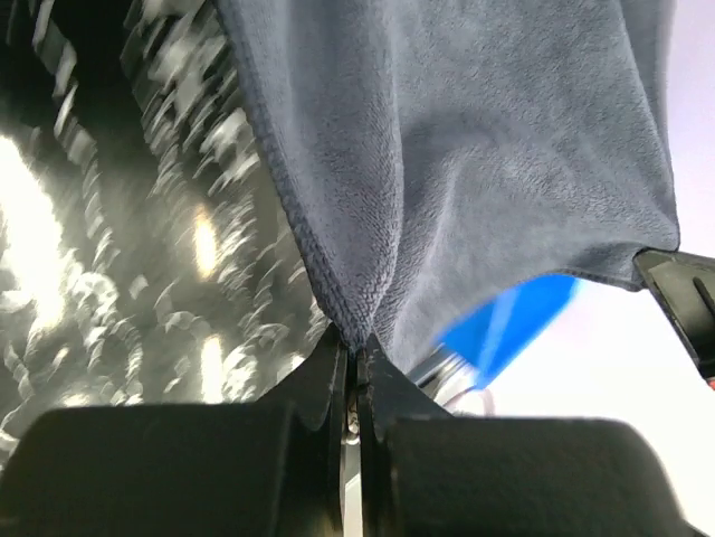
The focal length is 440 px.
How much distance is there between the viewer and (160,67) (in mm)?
223

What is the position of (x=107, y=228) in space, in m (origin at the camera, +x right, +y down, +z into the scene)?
(-0.139, -0.024, 0.239)

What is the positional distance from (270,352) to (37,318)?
0.196m

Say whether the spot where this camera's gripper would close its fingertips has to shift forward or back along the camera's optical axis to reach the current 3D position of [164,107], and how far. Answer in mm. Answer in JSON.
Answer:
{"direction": "forward", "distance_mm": 84}

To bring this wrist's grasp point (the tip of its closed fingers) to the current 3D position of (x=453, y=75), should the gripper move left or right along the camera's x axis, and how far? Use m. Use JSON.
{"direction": "right", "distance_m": 0.057}

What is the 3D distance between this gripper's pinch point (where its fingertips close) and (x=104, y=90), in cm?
17.3

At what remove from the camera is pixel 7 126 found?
7.41 inches

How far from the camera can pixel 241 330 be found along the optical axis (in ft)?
1.170

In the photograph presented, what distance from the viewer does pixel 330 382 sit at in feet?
0.290

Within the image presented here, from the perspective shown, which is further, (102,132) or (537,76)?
(537,76)

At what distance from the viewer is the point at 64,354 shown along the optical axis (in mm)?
253

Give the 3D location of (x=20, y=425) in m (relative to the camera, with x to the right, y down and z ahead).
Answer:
(-0.198, 0.090, 0.252)

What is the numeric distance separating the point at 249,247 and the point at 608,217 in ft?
0.815

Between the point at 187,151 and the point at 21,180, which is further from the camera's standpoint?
the point at 187,151

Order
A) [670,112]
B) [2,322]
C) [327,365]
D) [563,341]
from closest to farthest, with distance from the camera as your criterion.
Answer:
1. [327,365]
2. [2,322]
3. [670,112]
4. [563,341]

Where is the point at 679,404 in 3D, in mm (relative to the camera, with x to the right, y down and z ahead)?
(538, 221, 722)

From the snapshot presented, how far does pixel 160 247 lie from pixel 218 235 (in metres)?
0.041

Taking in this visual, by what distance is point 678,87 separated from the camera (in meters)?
0.631

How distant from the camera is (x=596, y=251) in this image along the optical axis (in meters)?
0.287

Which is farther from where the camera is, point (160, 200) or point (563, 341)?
point (563, 341)

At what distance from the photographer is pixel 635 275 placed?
287mm

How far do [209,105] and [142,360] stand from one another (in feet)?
0.572

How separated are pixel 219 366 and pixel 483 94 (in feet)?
0.918

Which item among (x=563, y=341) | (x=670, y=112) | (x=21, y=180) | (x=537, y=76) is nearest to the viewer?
(x=21, y=180)

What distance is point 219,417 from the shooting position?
0.112ft

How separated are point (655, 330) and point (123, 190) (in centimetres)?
81.0

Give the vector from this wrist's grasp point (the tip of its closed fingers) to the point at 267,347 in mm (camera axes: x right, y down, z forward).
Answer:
(-80, 48, 242)
